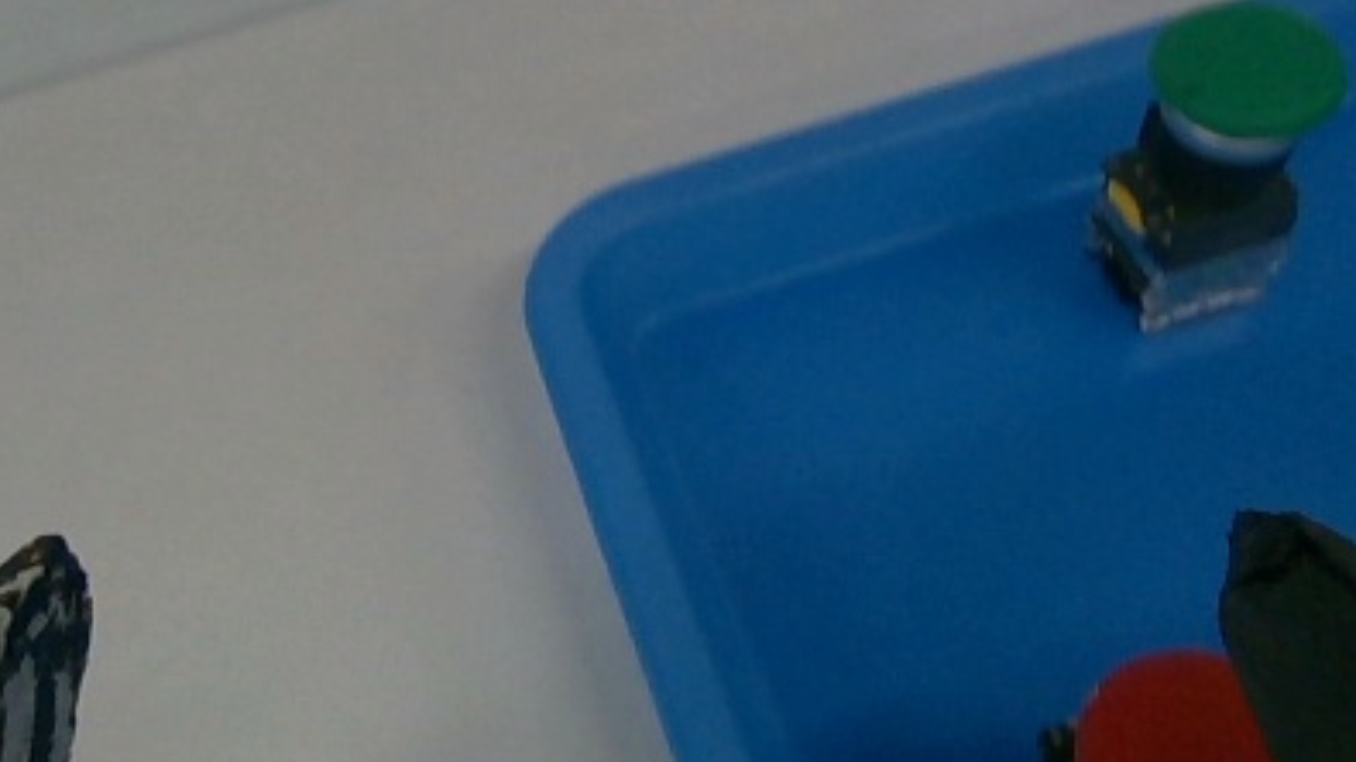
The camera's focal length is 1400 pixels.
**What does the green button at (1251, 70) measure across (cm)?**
3.9 centimeters.

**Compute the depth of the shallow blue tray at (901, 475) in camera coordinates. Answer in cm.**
32.8 centimeters.

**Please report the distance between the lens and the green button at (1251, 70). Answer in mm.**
292 millimeters.

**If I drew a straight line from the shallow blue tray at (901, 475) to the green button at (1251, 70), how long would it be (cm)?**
11.7 centimeters.

